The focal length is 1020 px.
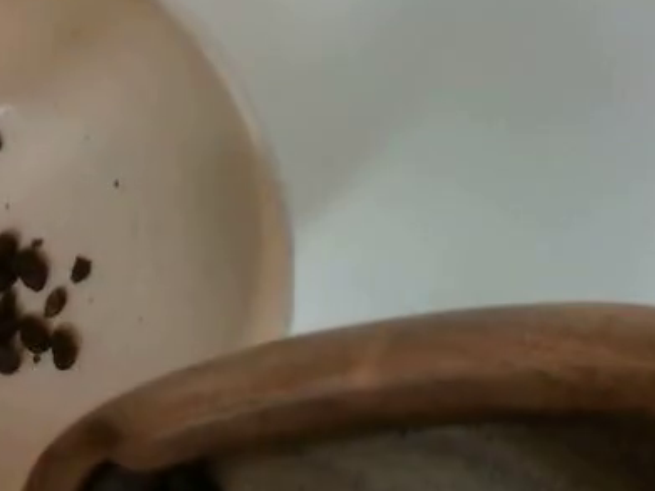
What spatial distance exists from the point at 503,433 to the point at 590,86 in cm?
24.3

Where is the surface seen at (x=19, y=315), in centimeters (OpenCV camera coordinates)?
(-9.3, 2.1, 31.4)

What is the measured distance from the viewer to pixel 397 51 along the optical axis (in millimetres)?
338

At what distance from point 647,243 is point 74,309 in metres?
0.189

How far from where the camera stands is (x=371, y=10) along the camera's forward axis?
0.337m

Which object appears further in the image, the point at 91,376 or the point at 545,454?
the point at 91,376

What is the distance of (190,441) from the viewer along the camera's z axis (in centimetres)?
11.4

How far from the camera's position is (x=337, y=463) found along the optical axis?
12.4cm

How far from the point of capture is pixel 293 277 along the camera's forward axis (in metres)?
0.339

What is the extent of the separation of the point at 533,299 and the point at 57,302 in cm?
15.4

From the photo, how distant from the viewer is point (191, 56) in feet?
1.045

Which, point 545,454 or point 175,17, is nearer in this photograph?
point 545,454

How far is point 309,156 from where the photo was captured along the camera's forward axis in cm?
33.8

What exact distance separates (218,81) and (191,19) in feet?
0.081

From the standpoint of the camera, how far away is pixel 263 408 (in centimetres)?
11.0

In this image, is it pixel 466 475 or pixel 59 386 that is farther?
pixel 59 386

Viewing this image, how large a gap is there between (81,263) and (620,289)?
17.7 centimetres

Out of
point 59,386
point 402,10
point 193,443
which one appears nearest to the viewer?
point 193,443

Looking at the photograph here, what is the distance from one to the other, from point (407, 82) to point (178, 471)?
9.08 inches

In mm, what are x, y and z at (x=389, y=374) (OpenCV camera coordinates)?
(6, 14, 106)

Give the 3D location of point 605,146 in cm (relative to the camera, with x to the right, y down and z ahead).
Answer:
(9.3, -3.3, 34.1)

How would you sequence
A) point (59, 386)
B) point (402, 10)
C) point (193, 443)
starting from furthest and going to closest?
point (402, 10) → point (59, 386) → point (193, 443)

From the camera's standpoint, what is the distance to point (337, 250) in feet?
1.114
